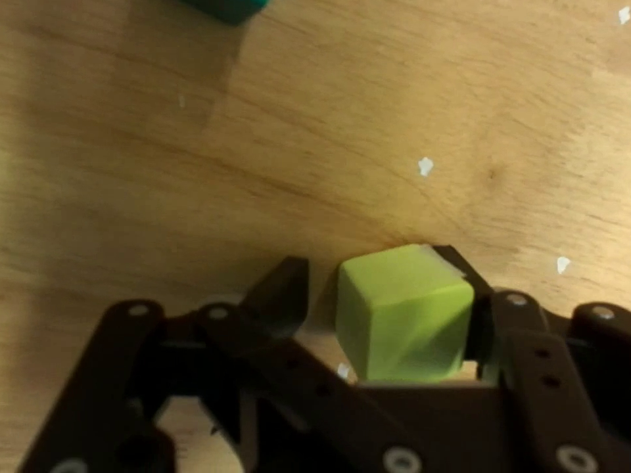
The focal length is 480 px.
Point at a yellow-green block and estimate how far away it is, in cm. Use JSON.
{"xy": [406, 318], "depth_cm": 14.1}
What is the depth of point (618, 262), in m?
0.194
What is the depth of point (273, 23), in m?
0.141
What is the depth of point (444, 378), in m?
0.154
